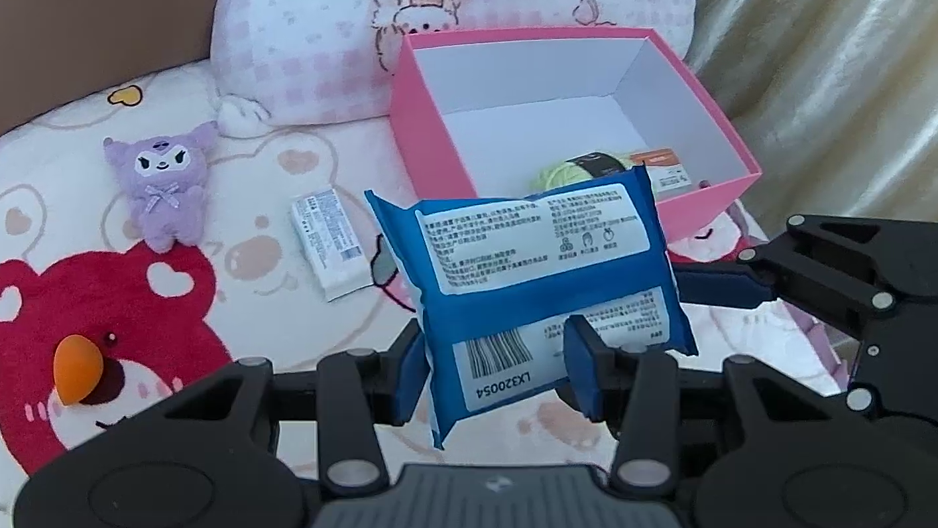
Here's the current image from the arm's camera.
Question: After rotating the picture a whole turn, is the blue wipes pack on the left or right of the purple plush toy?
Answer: right

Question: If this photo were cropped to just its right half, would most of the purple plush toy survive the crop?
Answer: no

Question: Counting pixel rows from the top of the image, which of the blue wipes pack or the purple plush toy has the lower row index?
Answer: the purple plush toy

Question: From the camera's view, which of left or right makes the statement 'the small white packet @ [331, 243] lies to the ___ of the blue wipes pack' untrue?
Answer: right

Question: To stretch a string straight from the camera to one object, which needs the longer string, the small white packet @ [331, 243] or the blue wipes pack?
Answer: the small white packet

